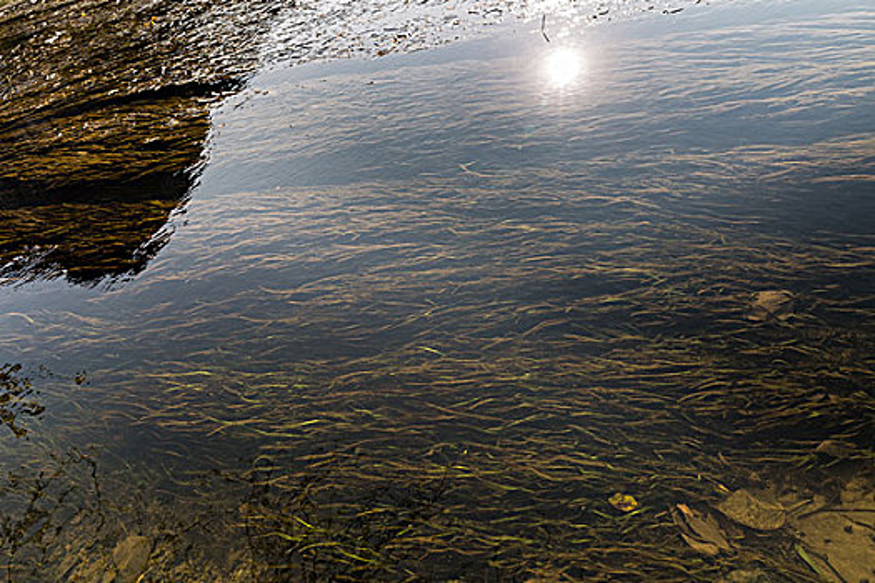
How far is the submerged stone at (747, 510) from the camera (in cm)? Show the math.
Opposite edges: (723, 499), (784, 524)
Actual size ≈ 18.5 cm
Size in pixels = √((784 - 723)² + (524 - 499)²) = 66 px
Focal length ≈ 490 px
Distance = focal length · actual size / size in pixels = 490 · 18.5 / 66 = 137.3 cm
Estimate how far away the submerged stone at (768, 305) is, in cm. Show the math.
Opposite edges: (750, 305), (791, 305)
Actual size ≈ 16.6 cm
Size in pixels = 791 - 750 = 41 px
Distance = focal length · actual size / size in pixels = 490 · 16.6 / 41 = 198.4 cm
